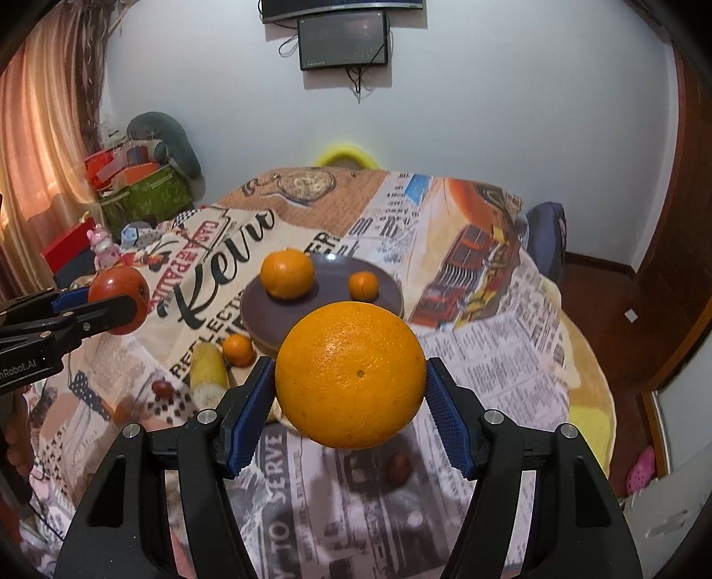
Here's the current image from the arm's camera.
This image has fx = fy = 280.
If the photo were a map with north at the top, would the tomato at x=119, y=280 be north of the big orange at x=349, y=373? Return JSON. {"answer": "yes"}
If the image were mirrored left to right before planning, on which side, right or left, would the green box at x=161, y=193 appear? Return JSON. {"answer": "right"}
Suppose someone pokes the green box at x=161, y=193 so it slides right in the picture; does it go away from the centre or toward the centre of the frame? Return JSON. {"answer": "toward the centre"}
To increase the gap between the tomato at x=119, y=280 and the big orange at x=349, y=373 by moving only the tomato at x=119, y=280, do I sweep it left or right in the image? Return JSON. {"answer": "left"}
From the camera's view, is it untrue that the big orange at x=349, y=373 is not to the left of the tomato at x=119, y=280? Return JSON. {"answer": "no"}
If each object's y is its pixel distance from the top edge of the image, which is nearer zero, the tomato at x=119, y=280 or the big orange at x=349, y=373? Return JSON. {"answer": "the tomato"}
